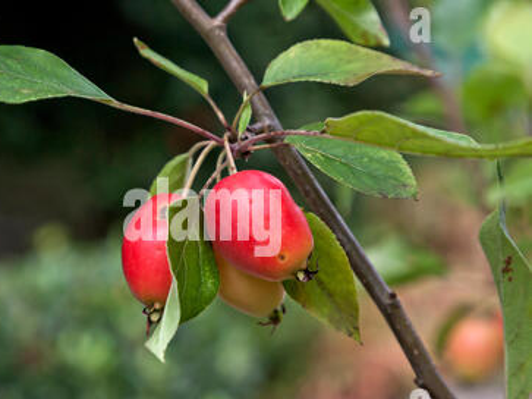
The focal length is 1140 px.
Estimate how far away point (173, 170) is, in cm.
38.5
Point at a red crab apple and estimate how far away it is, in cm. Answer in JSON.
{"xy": [148, 254], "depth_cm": 35.7}
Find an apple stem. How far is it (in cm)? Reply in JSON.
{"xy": [197, 166], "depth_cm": 36.9}
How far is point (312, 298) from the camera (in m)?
0.376
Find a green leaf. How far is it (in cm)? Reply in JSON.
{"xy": [334, 65], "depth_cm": 34.8}
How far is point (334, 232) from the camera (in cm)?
36.8
